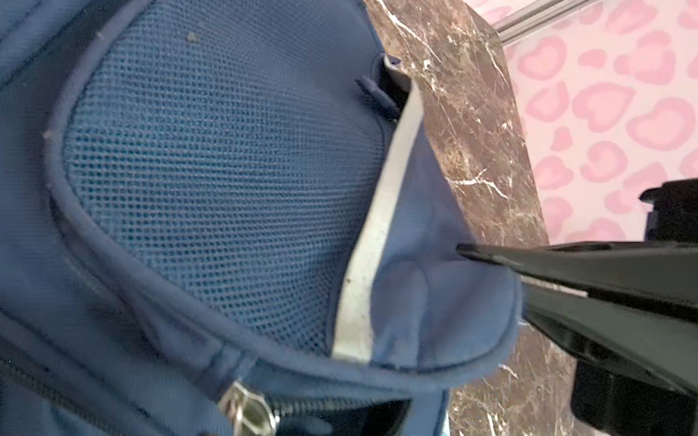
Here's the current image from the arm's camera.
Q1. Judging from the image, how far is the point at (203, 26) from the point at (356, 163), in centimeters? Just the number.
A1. 7.2

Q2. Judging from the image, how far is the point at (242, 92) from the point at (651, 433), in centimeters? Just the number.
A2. 19.9

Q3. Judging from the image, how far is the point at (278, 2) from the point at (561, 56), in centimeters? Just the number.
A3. 81.4

